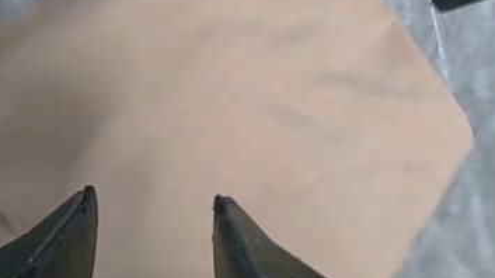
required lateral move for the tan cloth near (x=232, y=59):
right
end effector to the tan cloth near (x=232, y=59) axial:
9.6 cm
